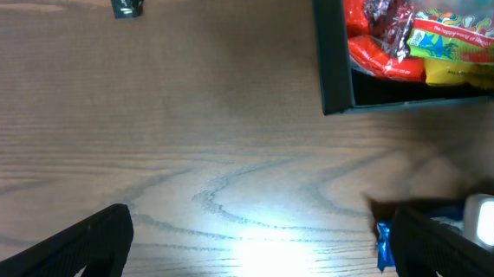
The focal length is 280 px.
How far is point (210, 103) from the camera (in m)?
0.298
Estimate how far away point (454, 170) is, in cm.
30.1
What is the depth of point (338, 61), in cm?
25.2
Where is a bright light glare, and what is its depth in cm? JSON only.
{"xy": [490, 208], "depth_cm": 16.4}
